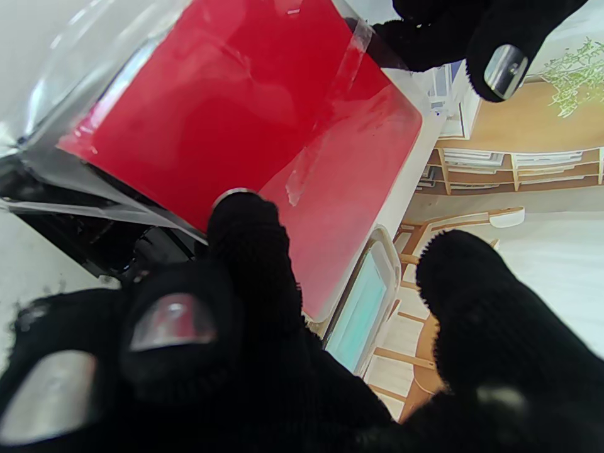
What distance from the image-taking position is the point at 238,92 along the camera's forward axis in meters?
0.102

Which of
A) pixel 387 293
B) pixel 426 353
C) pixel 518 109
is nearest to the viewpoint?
pixel 387 293

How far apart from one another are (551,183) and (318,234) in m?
0.598

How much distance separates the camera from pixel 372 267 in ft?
1.072

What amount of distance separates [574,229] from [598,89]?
36.4cm

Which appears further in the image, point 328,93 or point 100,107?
point 328,93

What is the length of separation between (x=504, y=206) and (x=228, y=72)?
0.615 m

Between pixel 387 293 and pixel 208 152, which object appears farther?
pixel 387 293

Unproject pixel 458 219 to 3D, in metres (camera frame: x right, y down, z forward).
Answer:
(0.278, -0.012, 0.623)

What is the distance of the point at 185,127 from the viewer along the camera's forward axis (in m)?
0.093

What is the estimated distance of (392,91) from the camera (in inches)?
6.24

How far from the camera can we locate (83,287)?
0.555 ft

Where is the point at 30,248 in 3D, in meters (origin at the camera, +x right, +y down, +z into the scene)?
(-0.122, 0.010, 0.149)

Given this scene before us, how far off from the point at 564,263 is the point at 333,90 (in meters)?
0.471

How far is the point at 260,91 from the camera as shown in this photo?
0.109 m

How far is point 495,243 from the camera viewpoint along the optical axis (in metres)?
0.543

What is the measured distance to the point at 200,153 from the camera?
0.097 meters

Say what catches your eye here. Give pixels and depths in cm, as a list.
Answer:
- lid (249,113): 10.6 cm
